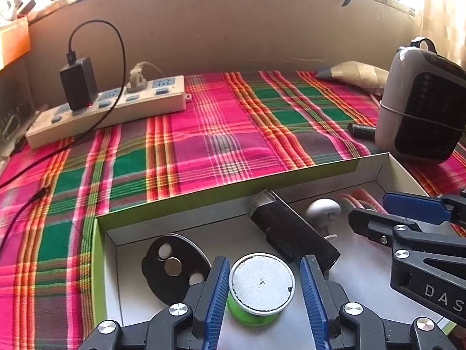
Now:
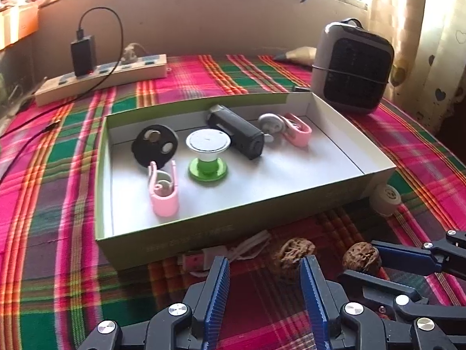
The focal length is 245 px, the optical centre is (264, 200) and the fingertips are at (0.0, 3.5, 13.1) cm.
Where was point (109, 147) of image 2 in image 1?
[110, 255]
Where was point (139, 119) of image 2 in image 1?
[149, 216]
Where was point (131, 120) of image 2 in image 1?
[138, 218]
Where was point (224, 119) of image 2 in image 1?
[276, 221]
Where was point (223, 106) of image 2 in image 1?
[272, 190]
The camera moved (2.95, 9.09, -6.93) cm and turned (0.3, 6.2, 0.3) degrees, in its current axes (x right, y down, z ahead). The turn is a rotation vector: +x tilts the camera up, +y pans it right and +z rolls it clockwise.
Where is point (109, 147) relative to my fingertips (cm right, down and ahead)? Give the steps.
In image 1: (110, 255)
Lens distortion: too large to triangulate
Depth ~ 19.2 cm
Right of the camera ~ -14.4 cm
Down from the camera ~ -4.9 cm
From the fingertips = (right, down, depth) - fingertips = (-14.4, -4.9, 19.2) - (0.0, 3.5, 13.1) = (-14.4, -8.4, 6.1) cm
Is that point where the fingertips would close? no
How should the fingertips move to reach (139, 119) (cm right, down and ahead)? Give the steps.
In image 1: (149, 216)
Lens distortion: too large to triangulate
Depth ~ 20.6 cm
Right of the camera ~ -12.1 cm
Down from the camera ~ -7.9 cm
From the fingertips = (right, down, depth) - fingertips = (-12.1, -7.9, 20.6) - (0.0, 3.5, 13.1) = (-12.1, -11.4, 7.5) cm
Is that point where the fingertips would close? no
